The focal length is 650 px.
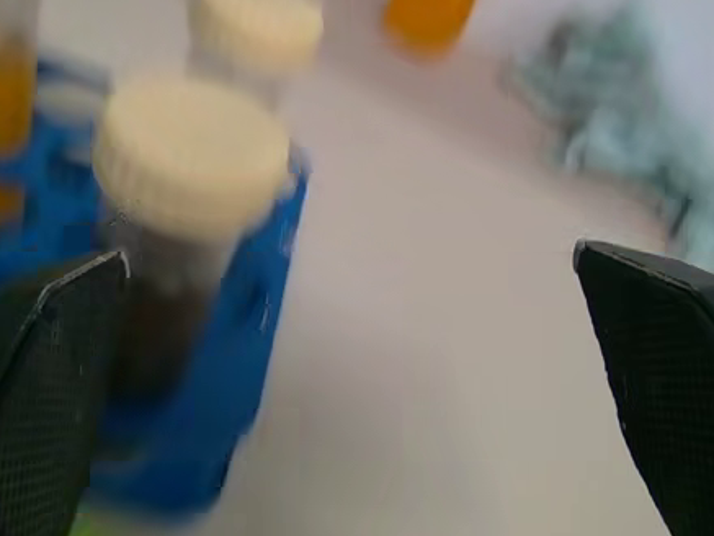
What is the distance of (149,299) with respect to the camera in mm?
120

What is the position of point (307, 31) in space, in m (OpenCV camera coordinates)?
(-0.012, -0.059, 0.157)

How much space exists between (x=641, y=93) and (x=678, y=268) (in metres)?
0.46

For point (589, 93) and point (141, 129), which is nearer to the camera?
point (141, 129)

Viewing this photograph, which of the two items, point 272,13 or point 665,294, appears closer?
point 665,294

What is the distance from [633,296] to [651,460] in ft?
0.07

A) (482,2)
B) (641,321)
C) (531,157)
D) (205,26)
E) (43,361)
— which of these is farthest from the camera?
(482,2)

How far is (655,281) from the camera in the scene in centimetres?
8.5

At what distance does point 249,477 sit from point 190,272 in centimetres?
9.9

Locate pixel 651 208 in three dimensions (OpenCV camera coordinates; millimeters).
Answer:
(205, -43, 469)

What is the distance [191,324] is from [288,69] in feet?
0.22

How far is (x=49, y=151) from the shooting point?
190 mm

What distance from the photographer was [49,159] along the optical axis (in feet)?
0.62

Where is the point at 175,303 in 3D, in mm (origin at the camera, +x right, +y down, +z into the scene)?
(-35, 7, 121)

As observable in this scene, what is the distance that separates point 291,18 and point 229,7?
16 millimetres

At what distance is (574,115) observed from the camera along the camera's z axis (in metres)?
0.50

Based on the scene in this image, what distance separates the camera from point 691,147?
482mm

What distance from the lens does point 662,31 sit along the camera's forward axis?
52.7 cm

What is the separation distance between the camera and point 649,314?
3.38 inches

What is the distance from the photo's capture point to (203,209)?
10.1cm

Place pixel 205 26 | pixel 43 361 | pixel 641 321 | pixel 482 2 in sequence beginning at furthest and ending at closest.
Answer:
pixel 482 2 → pixel 205 26 → pixel 641 321 → pixel 43 361

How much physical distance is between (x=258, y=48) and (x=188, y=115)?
0.152ft

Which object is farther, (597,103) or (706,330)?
(597,103)
